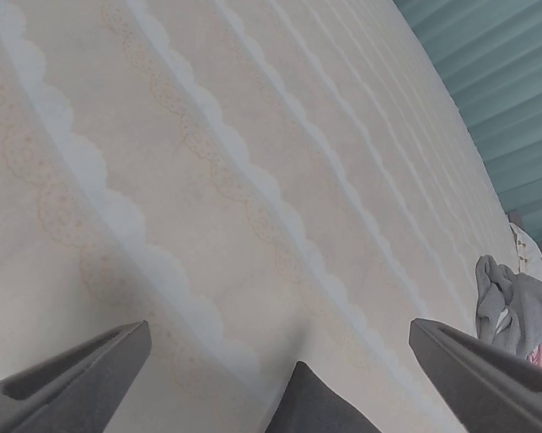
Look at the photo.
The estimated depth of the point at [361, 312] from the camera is 19.6 centimeters.
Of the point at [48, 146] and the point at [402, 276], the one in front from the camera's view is the point at [48, 146].
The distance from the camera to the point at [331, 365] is 16.4 centimeters.
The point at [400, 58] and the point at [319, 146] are 46.5 centimeters apart.
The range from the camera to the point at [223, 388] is 12.0 centimeters.
